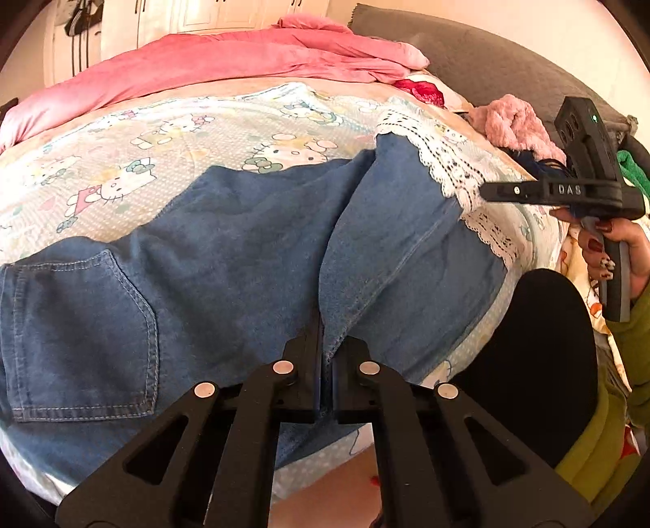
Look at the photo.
How far away does the spot at (119, 310) sit from the point where this was shot, in cm?
10.5 cm
What depth would a depth sensor at the camera report for the spot at (333, 474), in cm?
11.3 cm
Ranking the spot at (313, 54) and the spot at (493, 232) by distance from the camera, which comes out farther?
The spot at (313, 54)
20 cm: is the spot at (224, 109) farther than that from the camera?
Yes
Which one's further back, the spot at (252, 150) or the spot at (128, 353)?
The spot at (252, 150)
